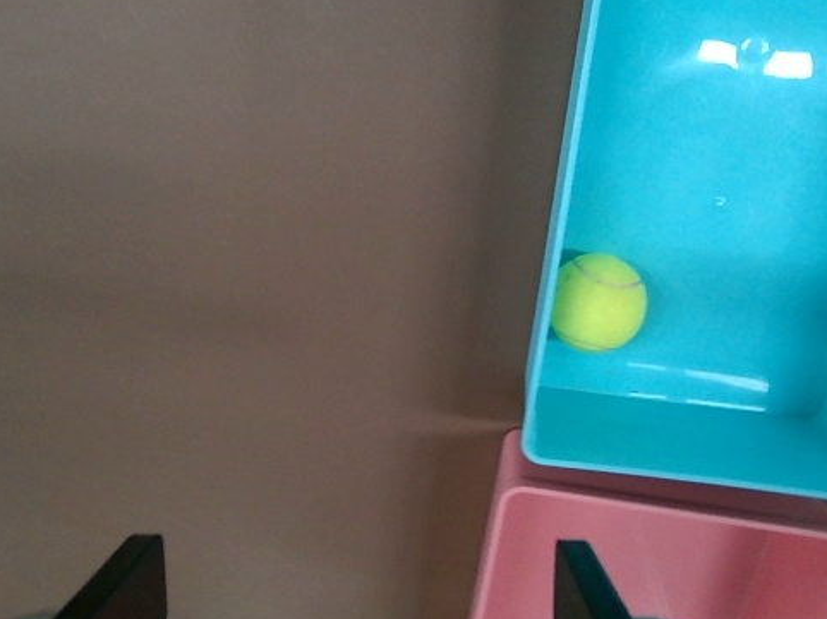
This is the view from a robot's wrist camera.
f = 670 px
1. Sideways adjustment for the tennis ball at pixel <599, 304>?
Just about 13.7 centimeters to the right.
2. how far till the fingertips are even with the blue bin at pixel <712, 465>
Estimated 25.5 centimeters.
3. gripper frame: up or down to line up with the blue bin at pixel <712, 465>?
In the tool frame, pointing straight at the blue bin at pixel <712, 465> requires the gripper to move down.
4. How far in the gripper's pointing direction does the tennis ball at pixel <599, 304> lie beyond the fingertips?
Looks like 27.1 centimeters.
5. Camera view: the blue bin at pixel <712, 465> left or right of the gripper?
My answer: right.
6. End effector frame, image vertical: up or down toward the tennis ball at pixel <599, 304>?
Go up to aim at the tennis ball at pixel <599, 304>.
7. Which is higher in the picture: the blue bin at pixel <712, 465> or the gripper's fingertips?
The blue bin at pixel <712, 465> is higher in the picture.
